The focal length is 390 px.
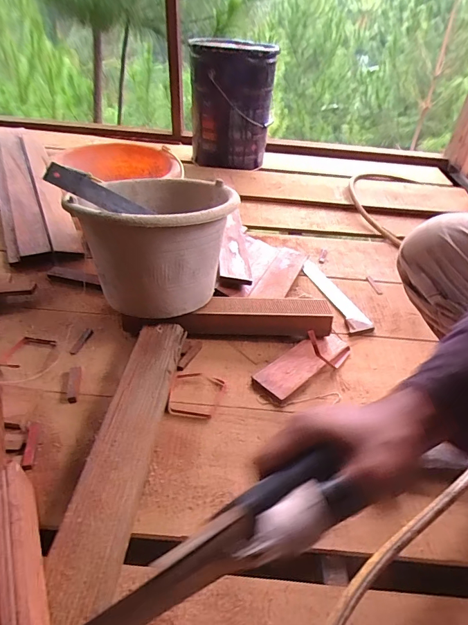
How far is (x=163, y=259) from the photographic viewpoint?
587mm

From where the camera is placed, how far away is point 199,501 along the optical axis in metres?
0.489

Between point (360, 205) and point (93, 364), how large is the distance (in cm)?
95.4

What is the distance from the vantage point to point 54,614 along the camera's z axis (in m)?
0.358

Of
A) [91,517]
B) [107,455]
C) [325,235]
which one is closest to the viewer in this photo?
[91,517]

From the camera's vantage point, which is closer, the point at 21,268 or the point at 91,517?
the point at 91,517

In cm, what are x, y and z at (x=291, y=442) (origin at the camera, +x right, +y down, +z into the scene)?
(3.8, 8.7, 26.3)

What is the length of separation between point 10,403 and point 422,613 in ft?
1.892

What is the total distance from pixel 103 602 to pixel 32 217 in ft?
3.020

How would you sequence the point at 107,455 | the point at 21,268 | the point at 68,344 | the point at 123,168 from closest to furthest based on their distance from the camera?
the point at 107,455 → the point at 68,344 → the point at 21,268 → the point at 123,168

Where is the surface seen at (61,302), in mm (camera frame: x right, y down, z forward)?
(-342, -20, 778)

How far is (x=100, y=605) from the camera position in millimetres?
369

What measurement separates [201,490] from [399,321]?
0.527 m

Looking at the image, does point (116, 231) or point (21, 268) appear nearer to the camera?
point (116, 231)

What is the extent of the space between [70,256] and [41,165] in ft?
2.062

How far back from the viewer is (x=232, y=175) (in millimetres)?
1334

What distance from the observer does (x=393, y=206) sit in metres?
1.256

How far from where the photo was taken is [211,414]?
590mm

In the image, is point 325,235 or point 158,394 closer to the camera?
point 158,394

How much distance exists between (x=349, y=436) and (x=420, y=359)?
0.544 m

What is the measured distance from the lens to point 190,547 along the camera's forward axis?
246 mm

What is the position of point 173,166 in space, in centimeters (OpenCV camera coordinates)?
(-13.5, -32.5, 87.6)

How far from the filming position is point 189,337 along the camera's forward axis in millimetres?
705
